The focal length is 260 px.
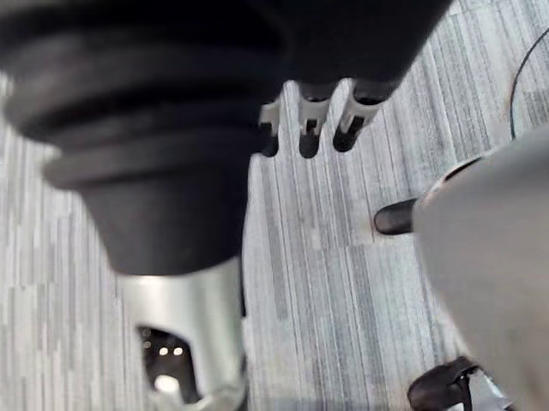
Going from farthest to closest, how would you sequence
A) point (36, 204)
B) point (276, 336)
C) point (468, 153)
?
point (36, 204) → point (276, 336) → point (468, 153)

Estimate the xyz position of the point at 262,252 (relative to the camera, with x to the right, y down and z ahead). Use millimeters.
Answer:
(-12, 94, 656)

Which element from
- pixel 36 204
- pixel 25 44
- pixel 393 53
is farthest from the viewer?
pixel 36 204

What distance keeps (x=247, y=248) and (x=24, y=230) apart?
3.410 feet

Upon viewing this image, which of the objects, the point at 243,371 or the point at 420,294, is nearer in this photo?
the point at 243,371

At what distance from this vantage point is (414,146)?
1.846ft

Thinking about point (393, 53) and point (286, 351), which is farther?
point (286, 351)

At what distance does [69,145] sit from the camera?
43mm

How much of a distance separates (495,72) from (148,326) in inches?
30.12

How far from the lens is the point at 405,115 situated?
578 millimetres

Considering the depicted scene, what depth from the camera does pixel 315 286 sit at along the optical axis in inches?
23.69

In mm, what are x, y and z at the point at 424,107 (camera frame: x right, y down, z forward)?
(347, -240, 567)

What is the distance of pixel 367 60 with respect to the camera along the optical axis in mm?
61

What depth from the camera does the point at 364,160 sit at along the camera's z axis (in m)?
0.59

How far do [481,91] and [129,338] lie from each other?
43.97 inches

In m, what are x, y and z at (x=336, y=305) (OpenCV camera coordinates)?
(0.156, 0.204, 0.581)

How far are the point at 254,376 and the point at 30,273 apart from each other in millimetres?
1008

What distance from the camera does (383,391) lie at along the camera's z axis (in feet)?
1.74

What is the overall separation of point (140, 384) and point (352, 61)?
0.96 metres

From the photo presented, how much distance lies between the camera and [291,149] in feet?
2.17

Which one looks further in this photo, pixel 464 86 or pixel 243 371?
pixel 464 86

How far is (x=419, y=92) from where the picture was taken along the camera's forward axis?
1.881 feet

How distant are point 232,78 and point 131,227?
3.3 cm
